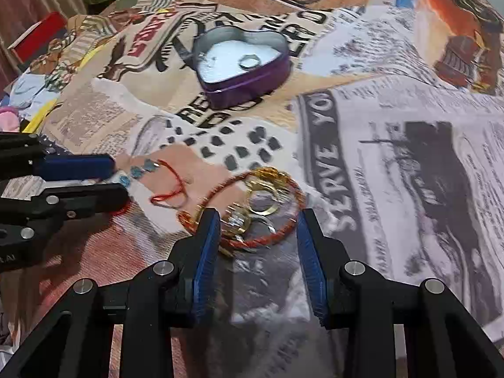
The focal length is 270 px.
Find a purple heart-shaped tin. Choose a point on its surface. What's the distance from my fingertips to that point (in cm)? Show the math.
Where the fingertips would meet: at (256, 225), depth ≈ 12.9 cm
Purple heart-shaped tin: at (245, 89), depth ≈ 24.7 cm
Ahead = object depth - fingertip depth = 24.7 - 12.9 = 11.8 cm
Right of the fingertips ≈ -0.9 cm
Down from the fingertips ≈ -9.3 cm
Distance = sqrt(ahead^2 + right^2 + down^2) = sqrt(11.8^2 + (-0.9)^2 + (-9.3)^2) = 15.1 cm
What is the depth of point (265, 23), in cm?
32.4
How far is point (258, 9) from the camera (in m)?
0.471
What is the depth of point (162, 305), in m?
0.064
